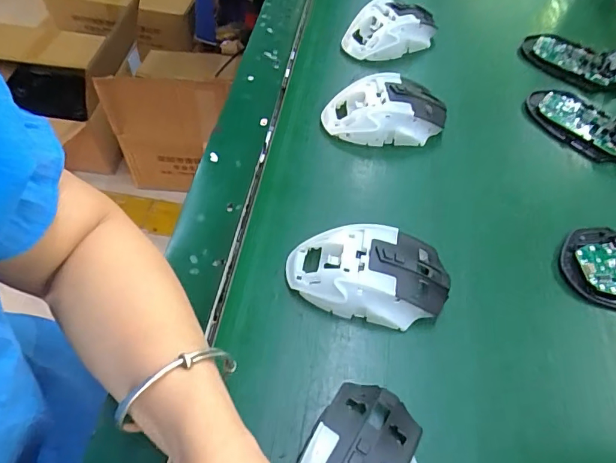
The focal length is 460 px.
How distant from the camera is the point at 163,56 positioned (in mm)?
1253

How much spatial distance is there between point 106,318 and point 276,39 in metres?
0.36

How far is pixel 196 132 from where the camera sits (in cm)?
108.6

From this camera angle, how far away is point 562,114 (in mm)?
456

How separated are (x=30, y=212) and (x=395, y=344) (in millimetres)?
240

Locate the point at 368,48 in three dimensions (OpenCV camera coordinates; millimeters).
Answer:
(65, -194, 484)

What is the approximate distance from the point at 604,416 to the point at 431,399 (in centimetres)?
11.5

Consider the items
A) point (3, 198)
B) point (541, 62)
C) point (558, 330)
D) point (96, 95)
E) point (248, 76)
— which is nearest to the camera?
point (3, 198)

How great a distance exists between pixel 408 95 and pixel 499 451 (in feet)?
0.96

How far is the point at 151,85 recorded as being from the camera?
3.325ft

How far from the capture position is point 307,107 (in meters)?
0.45

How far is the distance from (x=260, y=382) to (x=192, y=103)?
0.86 meters

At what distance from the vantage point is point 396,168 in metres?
0.41

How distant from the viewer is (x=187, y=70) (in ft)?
4.22

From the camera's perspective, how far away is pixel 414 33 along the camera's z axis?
0.49 m

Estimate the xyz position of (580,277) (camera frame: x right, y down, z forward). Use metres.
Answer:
(0.213, 0.036, 0.356)

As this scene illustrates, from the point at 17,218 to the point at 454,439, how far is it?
0.28 metres

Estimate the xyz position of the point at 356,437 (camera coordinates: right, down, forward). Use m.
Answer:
(0.027, 0.115, 0.254)

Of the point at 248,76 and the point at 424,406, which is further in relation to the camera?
the point at 248,76

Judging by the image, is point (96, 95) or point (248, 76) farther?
point (96, 95)

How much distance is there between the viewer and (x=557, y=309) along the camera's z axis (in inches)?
13.50

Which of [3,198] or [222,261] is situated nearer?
[3,198]

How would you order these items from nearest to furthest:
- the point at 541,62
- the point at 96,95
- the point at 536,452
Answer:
the point at 536,452
the point at 541,62
the point at 96,95
